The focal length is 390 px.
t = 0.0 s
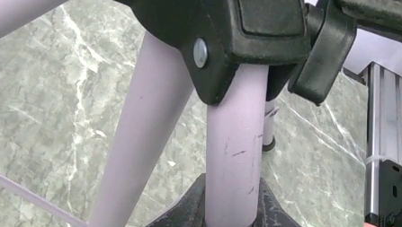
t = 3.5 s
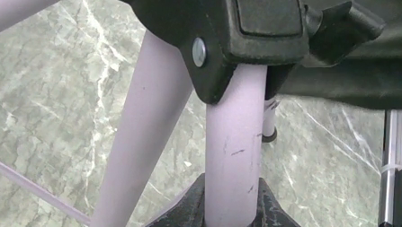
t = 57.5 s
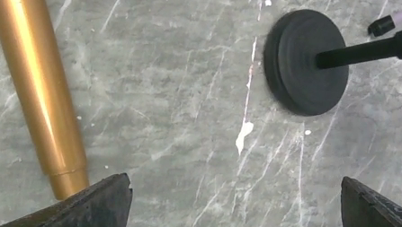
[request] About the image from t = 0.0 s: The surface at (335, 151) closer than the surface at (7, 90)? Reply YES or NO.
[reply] NO
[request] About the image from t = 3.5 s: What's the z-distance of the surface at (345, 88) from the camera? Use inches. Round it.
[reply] about 6 inches
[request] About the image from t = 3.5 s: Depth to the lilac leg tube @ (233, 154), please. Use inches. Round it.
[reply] about 3 inches
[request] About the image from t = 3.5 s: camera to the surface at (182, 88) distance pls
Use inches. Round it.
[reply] about 5 inches
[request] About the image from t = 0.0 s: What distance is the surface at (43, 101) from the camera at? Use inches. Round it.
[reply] about 14 inches
